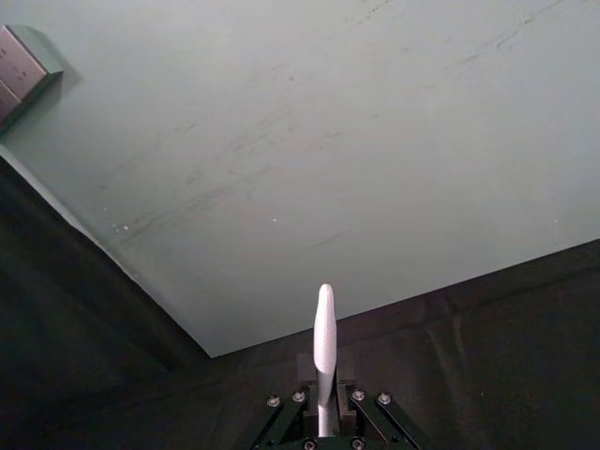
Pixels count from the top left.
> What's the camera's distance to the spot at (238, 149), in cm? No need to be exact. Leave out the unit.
69
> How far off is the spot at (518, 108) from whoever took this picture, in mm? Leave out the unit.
570
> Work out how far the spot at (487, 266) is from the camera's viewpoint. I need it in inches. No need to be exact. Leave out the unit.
29
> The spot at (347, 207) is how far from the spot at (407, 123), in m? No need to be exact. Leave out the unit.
0.19
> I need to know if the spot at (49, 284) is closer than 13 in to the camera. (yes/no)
no
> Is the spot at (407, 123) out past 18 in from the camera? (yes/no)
yes
